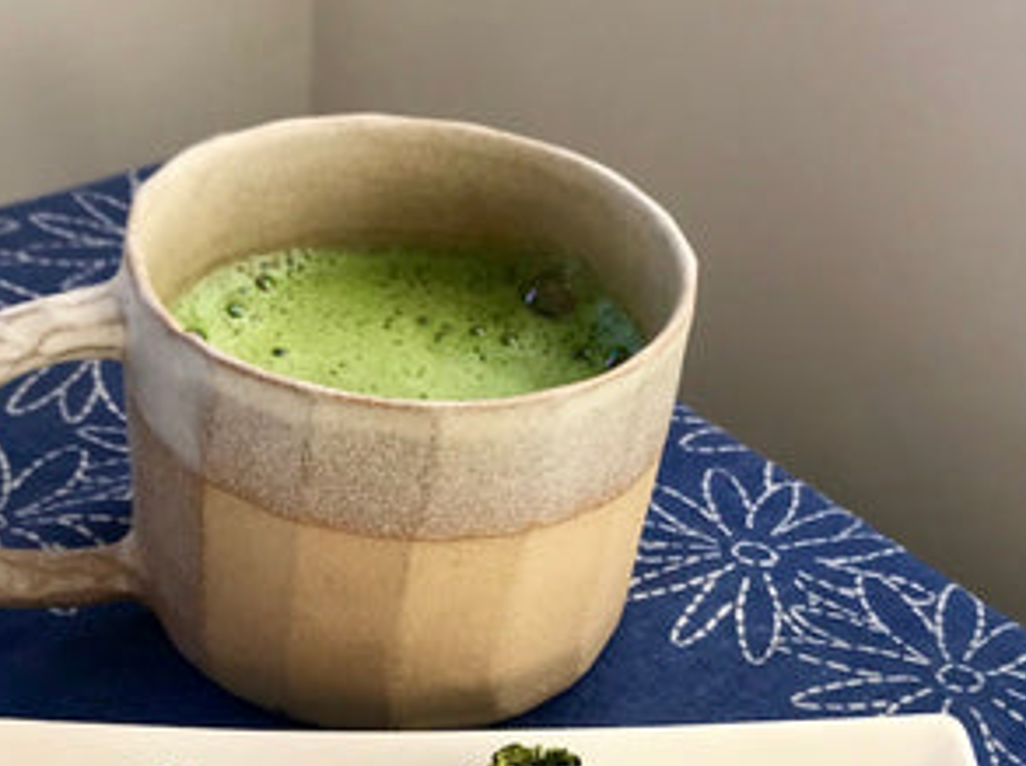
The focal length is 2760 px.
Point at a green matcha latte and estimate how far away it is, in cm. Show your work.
Position in the image: (414, 320)
Opposite edges: (173, 309), (639, 334)
Size in the image = √((639 − 173)² + (334 − 309)²) = 467 px
Real size ≈ 8.0 cm
Distance = focal length × real size / size in the image = 2760 × 8.0 / 467 = 47.3 cm
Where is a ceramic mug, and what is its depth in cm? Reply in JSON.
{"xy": [330, 473], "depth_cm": 41.8}
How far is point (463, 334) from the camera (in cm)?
47.7
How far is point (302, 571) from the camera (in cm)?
43.3
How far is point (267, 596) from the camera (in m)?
0.44
